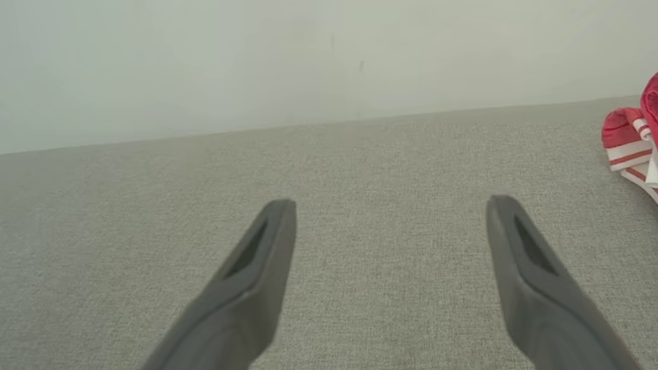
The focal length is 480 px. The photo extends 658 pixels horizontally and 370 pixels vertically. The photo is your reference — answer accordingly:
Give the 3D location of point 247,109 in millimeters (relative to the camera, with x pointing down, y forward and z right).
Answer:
(-104, 691, -110)

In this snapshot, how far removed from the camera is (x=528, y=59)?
1.858 ft

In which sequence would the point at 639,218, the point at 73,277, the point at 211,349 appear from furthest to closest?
the point at 73,277 → the point at 639,218 → the point at 211,349

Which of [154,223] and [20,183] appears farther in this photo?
[20,183]

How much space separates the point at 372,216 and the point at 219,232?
111 millimetres

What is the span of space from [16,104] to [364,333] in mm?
721

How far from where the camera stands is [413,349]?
0.240 meters

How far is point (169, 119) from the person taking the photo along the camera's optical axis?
2.382 feet

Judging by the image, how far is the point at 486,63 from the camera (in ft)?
1.907

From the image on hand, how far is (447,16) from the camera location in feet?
1.850

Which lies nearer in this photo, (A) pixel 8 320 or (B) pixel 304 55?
(A) pixel 8 320

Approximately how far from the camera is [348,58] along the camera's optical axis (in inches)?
24.42

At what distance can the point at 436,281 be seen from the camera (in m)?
0.272

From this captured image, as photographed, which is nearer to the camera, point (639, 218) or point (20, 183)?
point (639, 218)

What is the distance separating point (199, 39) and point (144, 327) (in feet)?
1.468

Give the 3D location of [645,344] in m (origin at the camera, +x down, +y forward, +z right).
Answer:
(0.077, 0.208, 0.152)

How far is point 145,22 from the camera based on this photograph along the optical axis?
654 millimetres

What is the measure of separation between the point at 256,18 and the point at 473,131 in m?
0.337

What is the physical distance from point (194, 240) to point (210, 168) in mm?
107

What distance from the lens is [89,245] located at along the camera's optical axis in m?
0.381

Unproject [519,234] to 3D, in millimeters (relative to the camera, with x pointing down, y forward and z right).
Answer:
(10, 95, 39)

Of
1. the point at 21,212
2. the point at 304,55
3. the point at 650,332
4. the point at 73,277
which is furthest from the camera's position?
the point at 304,55

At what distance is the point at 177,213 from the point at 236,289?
32.1 centimetres
